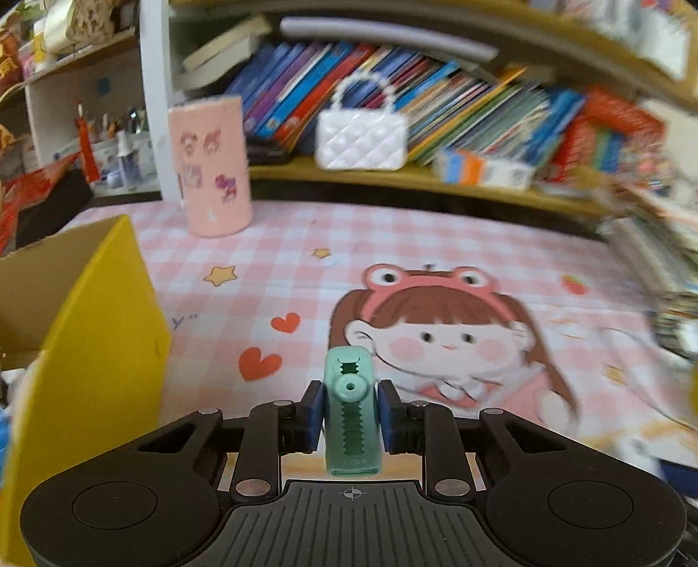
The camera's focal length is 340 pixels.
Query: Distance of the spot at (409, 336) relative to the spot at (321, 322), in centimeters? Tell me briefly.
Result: The distance from the spot at (321, 322) to the spot at (409, 336) is 7.5 centimeters.
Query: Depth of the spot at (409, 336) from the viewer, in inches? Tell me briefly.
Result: The spot at (409, 336) appears at a camera distance of 10.8 inches.
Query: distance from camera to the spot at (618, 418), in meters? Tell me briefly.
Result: The distance from the camera to the spot at (618, 418) is 0.203 meters.
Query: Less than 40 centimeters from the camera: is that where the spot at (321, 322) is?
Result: yep
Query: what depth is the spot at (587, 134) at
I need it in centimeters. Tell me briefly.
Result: The camera sees the spot at (587, 134) at a depth of 47.2 centimeters.
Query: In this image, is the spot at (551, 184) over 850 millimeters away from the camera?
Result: nope
